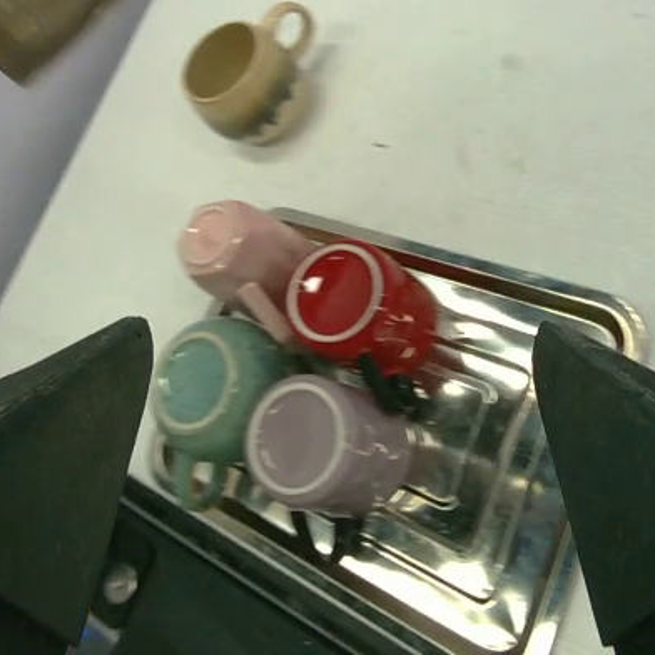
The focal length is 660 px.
Input: Picture the camera frozen in place: which way must the metal tray at (460, 570) move to reach the horizontal centre of the image? Return JSON.
Output: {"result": "left"}
Input: Robot gripper fingers open to 3.7 centimetres: is the red mug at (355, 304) narrow enough to fit between them? Return JSON.
Output: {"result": false}
Input: Which horizontal direction does the red mug take toward the metal tray at (460, 570) in this image, right or left? Return JSON.
Output: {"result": "right"}
Input: quick one: in the image, would the metal tray at (460, 570) go down or up to get to the red mug? Return JSON.
Output: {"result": "up"}
